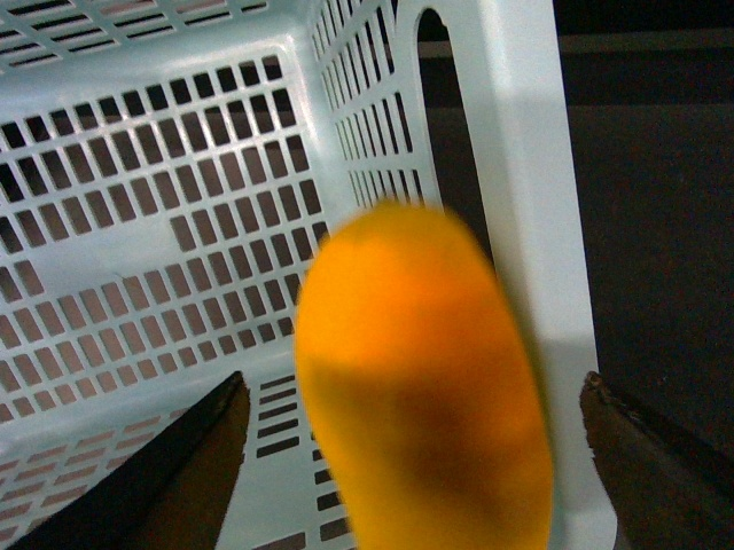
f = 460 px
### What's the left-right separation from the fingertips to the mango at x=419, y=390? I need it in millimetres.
Right 5 millimetres

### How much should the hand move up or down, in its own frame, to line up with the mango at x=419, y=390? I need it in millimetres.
Down 9 millimetres

